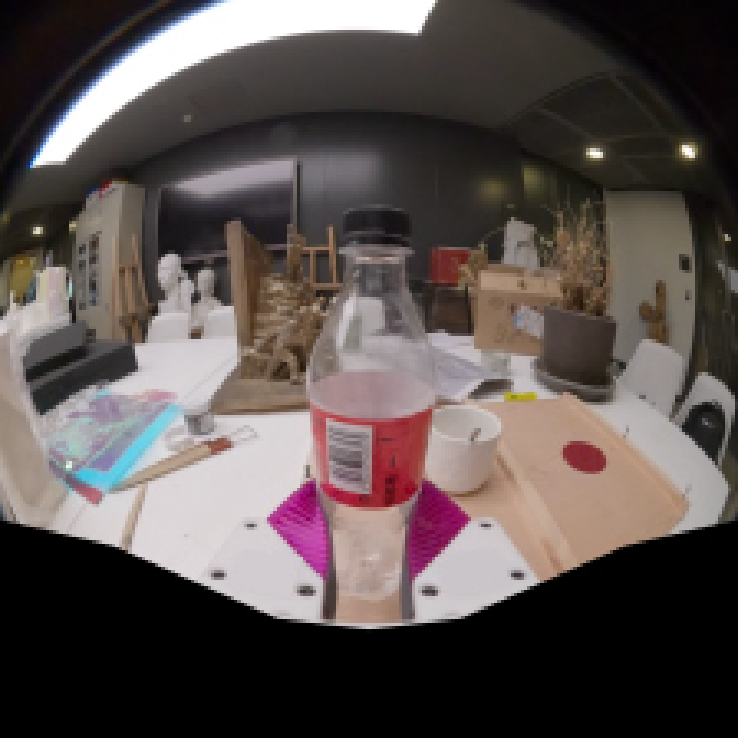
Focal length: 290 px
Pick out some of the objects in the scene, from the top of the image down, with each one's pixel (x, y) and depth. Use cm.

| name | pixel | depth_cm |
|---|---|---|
| white plaster bust | [205, 278] | 205.8 |
| white plaster bust | [176, 284] | 193.3 |
| cardboard box | [509, 314] | 87.3 |
| white chair | [179, 324] | 153.2 |
| white chair | [219, 324] | 143.5 |
| potted dried plant | [578, 340] | 53.6 |
| small glass jar | [199, 420] | 42.8 |
| wooden handled tool | [215, 446] | 39.6 |
| white ceramic cup | [459, 466] | 29.2 |

